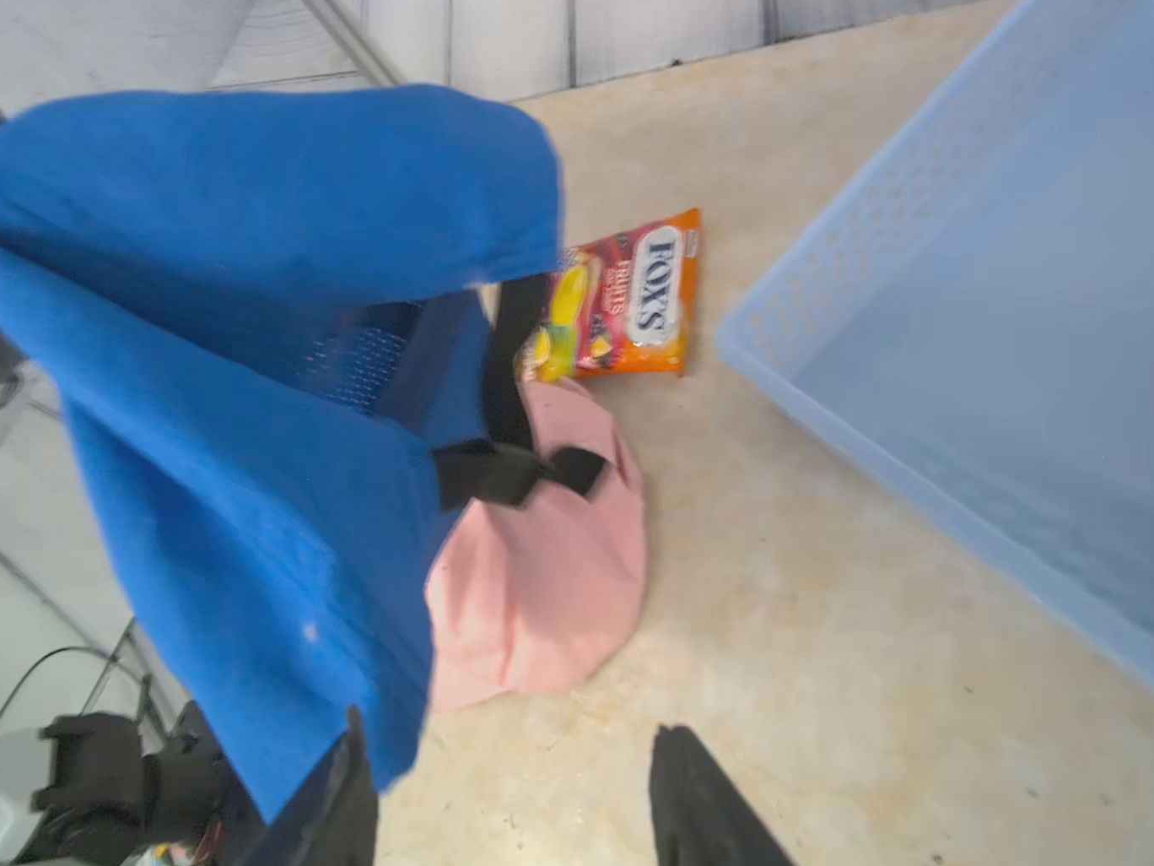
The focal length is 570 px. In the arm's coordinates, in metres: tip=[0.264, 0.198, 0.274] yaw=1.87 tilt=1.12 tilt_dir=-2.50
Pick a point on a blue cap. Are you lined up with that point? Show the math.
Blue cap: at (244, 316)
Where the gripper would land if lowered straight down: (823, 771)
Error right in the picture: about -0.047 m
Error up in the picture: about 0.078 m
Picture right, in the arm's axes = (cos(yaw), sin(yaw)) = (cos(1.87), sin(1.87)) = (-0.295, 0.956)
Picture up, in the arm's axes = (-sin(yaw), cos(yaw)) = (-0.956, -0.295)
Move = error right * picture right + error up * picture up = -0.047 * (-0.295, 0.956) + 0.078 * (-0.956, -0.295) = (-0.061, -0.068) m
Target = tip + move = (0.264, 0.198) + (-0.061, -0.068) = (0.203, 0.130) m
Length of the move = sqrt((-0.061)^2 + (-0.068)^2) = 0.091 m
Lined up (within 0.02 m)? 0.091 >= 0.02, so no
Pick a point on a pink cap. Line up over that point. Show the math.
Pink cap: at (535, 594)
Where the gripper would land if lowered straight down: (823, 771)
Error right in the picture: about -0.128 m
Error up in the picture: about 0.084 m
Picture right, in the arm's axes = (cos(yaw), sin(yaw)) = (cos(1.87), sin(1.87)) = (-0.295, 0.956)
Picture up, in the arm's axes = (-sin(yaw), cos(yaw)) = (-0.956, -0.295)
Move = error right * picture right + error up * picture up = -0.128 * (-0.295, 0.956) + 0.084 * (-0.956, -0.295) = (-0.043, -0.147) m
Target = tip + move = (0.264, 0.198) + (-0.043, -0.147) = (0.221, 0.051) m
Length of the move = sqrt((-0.043)^2 + (-0.147)^2) = 0.153 m
Lined up already (within 0.02 m)? 0.153 >= 0.02, so no
